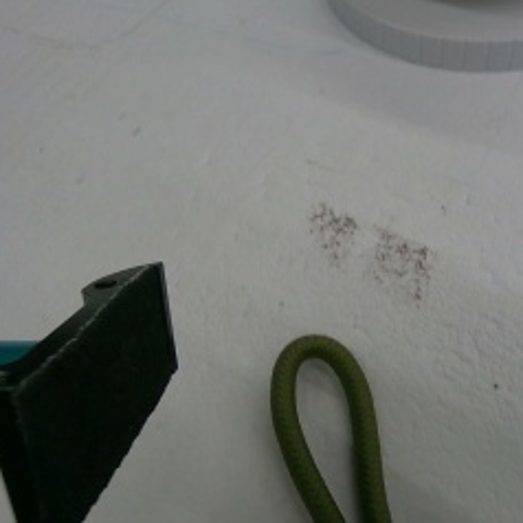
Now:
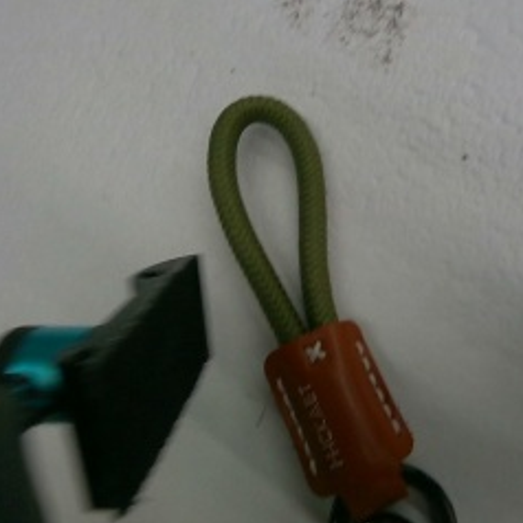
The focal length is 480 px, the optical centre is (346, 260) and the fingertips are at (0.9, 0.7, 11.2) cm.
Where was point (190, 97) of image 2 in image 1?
[242, 328]
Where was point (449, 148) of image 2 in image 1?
[481, 377]
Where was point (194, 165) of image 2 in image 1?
[250, 396]
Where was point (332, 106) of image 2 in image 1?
[374, 338]
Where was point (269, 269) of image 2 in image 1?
[323, 486]
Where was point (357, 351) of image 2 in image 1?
out of view
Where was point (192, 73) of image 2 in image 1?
[243, 305]
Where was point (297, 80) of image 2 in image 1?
[340, 313]
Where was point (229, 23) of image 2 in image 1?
[276, 261]
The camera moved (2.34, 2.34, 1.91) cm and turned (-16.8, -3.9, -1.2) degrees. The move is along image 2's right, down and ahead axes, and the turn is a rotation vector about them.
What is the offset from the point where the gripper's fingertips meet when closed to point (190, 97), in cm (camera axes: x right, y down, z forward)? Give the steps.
In image 1: (242, 328)
Lens distortion: small
Without the rotation = (242, 328) rotated by (16.8, 3.9, 1.2) degrees = (276, 184)
Disparity in y = 184 - 97 = 87 px
Pixels from centre = 184 - 260 = -76 px
Depth = (focal length × move down - pixels from centre × move ahead) / disparity = (480 × 2.34 - (-76) × 1.91) / 87 = (1123.2 - (-145.16)) / 87 = 1268.36 / 87 = 14.6 cm
Right of the camera = (x - centre x) × depth / focal length = (190 - 346) × 14.6 / 480 = -4.7 cm
Down from the camera = (y - centre y) × depth / focal length = (97 - 260) × 14.6 / 480 = -5.0 cm
Offset = (right, down, depth) - fingertips = (-4.7, -5.0, 14.6) - (0.9, 0.7, 11.2) = (-5.6, -5.7, 3.4) cm
Between the fingers? no
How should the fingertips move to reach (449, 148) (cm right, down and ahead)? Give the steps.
In image 1: (481, 377)
Lens distortion: small
Without the rotation = (481, 377) rotated by (16.8, 3.9, 1.2) degrees = (512, 238)
Disparity in y = 238 - 148 = 90 px
Pixels from centre = 238 - 260 = -22 px
Depth = (focal length × move down - pixels from centre × move ahead) / disparity = (480 × 2.34 - (-22) × 1.91) / 90 = (1123.2 - (-42.02)) / 90 = 1165.22 / 90 = 12.9 cm
Right of the camera = (x - centre x) × depth / focal length = (449 - 346) × 12.9 / 480 = 2.8 cm
Down from the camera = (y - centre y) × depth / focal length = (148 - 260) × 12.9 / 480 = -3.0 cm
Offset = (right, down, depth) - fingertips = (2.8, -3.0, 12.9) - (0.9, 0.7, 11.2) = (1.9, -3.7, 1.7) cm
Between the fingers? no
